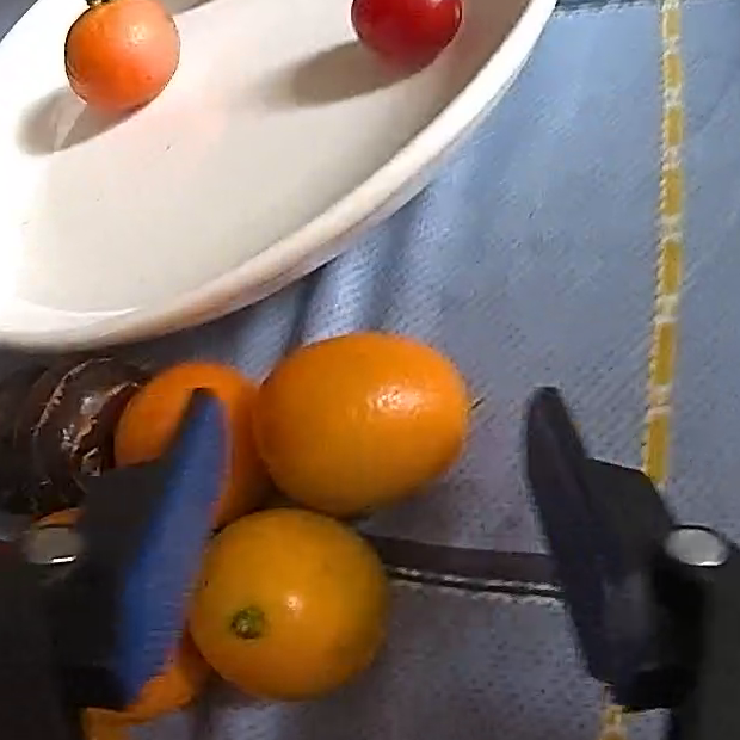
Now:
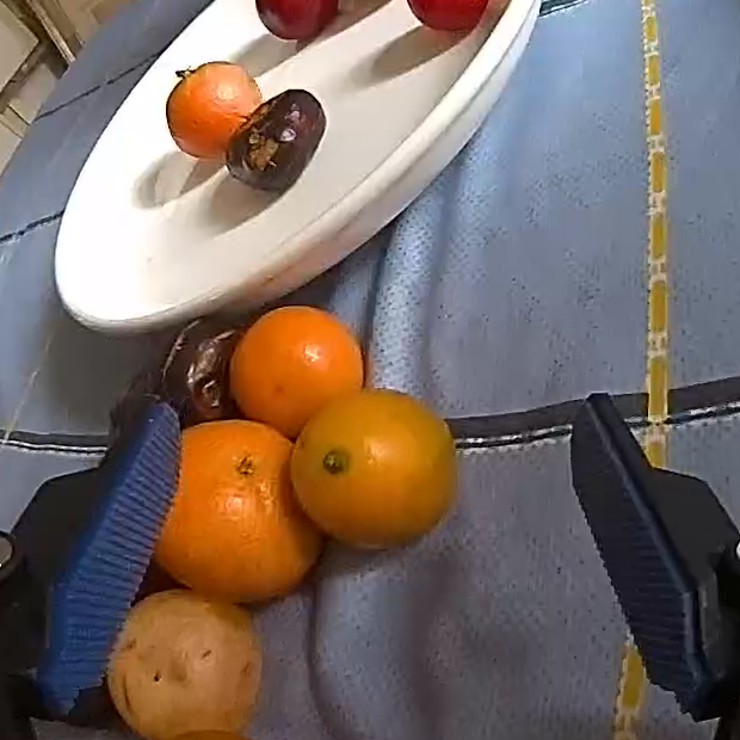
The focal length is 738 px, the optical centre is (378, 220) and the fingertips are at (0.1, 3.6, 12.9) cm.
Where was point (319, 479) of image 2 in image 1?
[224, 635]
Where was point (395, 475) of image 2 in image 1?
[317, 645]
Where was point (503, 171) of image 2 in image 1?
[470, 214]
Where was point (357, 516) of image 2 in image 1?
[264, 673]
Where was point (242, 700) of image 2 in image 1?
out of view
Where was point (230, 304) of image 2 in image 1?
[115, 343]
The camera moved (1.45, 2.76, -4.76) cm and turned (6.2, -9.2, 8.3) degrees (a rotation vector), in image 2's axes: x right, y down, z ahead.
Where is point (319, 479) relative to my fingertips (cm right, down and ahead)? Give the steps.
Same point in image 1: (224, 635)
Lens distortion: too large to triangulate
Estimated depth ≈ 14.8 cm
Right of the camera ≈ -1.2 cm
Down from the camera ≈ 5.4 cm
From the fingertips = (right, down, depth) - fingertips = (-1.2, 5.4, 14.8) - (0.1, 3.6, 12.9) = (-1.3, 1.8, 1.9) cm
Between the fingers? no
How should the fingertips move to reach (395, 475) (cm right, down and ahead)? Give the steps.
Same point in image 1: (317, 645)
Lens distortion: too large to triangulate
Estimated depth ≈ 14.6 cm
Right of the camera ≈ 0.3 cm
Down from the camera ≈ 5.3 cm
From the fingertips = (right, down, depth) - fingertips = (0.3, 5.3, 14.6) - (0.1, 3.6, 12.9) = (0.2, 1.7, 1.7) cm
Between the fingers? no
